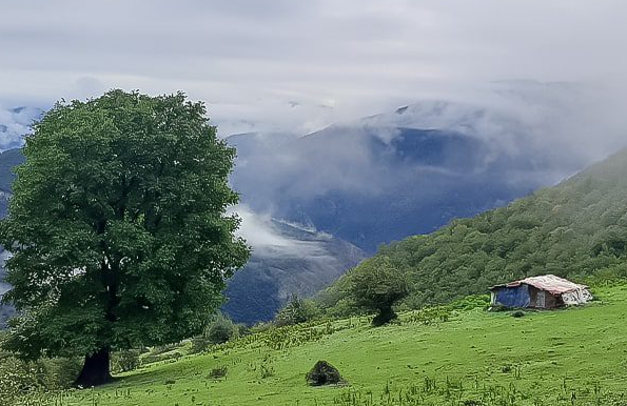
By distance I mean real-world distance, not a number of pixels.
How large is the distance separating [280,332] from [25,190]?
16.5 metres

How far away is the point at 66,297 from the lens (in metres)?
33.3

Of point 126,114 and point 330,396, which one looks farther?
point 126,114

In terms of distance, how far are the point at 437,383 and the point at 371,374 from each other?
3420mm

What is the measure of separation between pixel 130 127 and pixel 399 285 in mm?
15097

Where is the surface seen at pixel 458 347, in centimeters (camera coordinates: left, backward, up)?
(-550, -2844, -548)

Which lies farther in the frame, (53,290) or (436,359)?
(53,290)

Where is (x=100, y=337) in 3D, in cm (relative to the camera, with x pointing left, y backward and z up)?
(886, -3185, -560)

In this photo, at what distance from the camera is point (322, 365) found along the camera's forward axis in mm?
25756

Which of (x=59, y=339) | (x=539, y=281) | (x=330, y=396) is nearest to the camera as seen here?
(x=330, y=396)

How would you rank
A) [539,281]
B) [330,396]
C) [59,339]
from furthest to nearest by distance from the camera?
1. [539,281]
2. [59,339]
3. [330,396]

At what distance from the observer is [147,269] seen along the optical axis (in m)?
32.0

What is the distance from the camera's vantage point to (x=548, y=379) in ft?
70.5

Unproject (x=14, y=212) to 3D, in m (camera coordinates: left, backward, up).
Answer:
(12.60, -32.39, -0.42)

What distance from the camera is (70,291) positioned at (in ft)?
109

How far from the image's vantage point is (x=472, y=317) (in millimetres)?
36397

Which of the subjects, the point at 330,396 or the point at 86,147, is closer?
the point at 330,396

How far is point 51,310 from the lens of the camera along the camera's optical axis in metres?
32.4

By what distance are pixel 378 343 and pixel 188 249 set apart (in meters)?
9.39

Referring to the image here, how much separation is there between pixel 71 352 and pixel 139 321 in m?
3.00

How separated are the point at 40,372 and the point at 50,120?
1369 centimetres

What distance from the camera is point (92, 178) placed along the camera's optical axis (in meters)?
31.9

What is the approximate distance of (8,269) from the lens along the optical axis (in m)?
32.8
